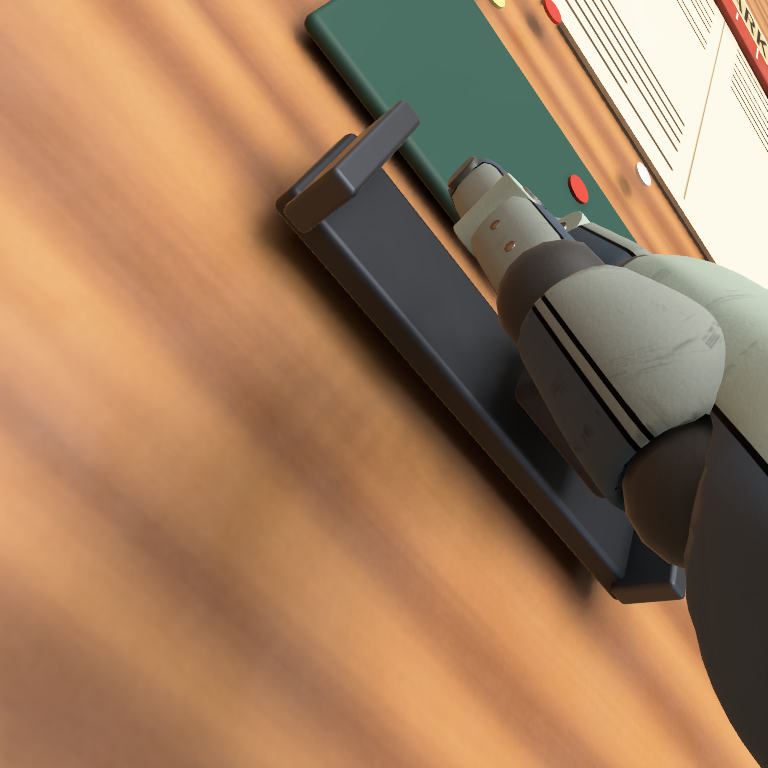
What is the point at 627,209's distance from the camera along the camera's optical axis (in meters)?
0.433

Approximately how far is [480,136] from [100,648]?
25.4 cm

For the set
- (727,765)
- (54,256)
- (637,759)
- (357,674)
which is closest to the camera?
(54,256)

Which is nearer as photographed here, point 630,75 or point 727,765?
point 727,765

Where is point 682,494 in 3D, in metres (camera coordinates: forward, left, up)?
(0.075, -0.032, -0.012)

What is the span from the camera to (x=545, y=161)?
0.347 m

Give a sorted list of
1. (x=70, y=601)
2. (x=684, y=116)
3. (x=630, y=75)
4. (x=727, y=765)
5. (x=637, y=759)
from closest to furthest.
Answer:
(x=70, y=601)
(x=637, y=759)
(x=727, y=765)
(x=630, y=75)
(x=684, y=116)

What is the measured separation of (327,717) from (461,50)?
285 mm

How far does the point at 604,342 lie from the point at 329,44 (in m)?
0.216

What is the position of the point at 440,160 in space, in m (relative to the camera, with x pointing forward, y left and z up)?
(0.282, -0.023, 0.091)

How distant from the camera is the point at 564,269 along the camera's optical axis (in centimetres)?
10.0

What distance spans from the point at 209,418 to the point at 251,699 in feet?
0.237

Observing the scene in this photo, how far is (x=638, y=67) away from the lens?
0.517m

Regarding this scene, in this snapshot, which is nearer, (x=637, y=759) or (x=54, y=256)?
(x=54, y=256)

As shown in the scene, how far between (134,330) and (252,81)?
0.109 metres

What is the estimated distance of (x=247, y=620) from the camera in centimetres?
17.8

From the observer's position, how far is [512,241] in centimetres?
11.3

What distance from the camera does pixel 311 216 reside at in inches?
7.96

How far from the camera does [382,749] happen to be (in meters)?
0.194

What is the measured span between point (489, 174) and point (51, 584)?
0.126m

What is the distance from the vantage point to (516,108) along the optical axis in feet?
1.125

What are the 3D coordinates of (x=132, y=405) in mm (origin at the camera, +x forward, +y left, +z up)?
(174, 63, -5)

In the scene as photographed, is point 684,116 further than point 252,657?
Yes
